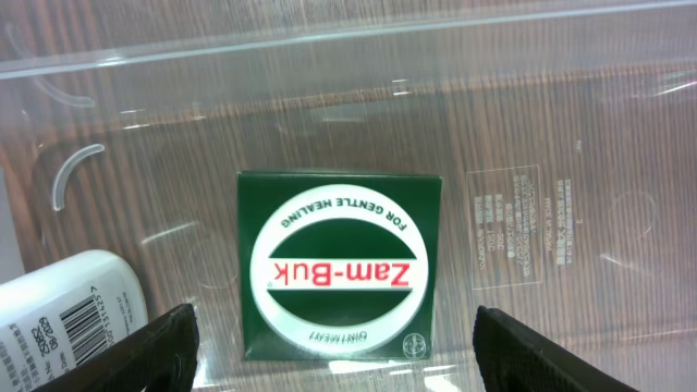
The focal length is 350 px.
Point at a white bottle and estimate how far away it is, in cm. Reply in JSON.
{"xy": [73, 304], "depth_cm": 10.8}
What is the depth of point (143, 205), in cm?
13.7
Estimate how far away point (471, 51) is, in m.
0.14
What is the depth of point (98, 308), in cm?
11.6
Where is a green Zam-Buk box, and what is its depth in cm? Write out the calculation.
Position in the image: (340, 229)
Edges: (241, 265), (435, 265)
Apparent span = 435 - 241 = 194 px
Actual span ≈ 6.1 cm
Depth = focal length · actual span / apparent span = 350 · 6.1 / 194 = 11.0 cm
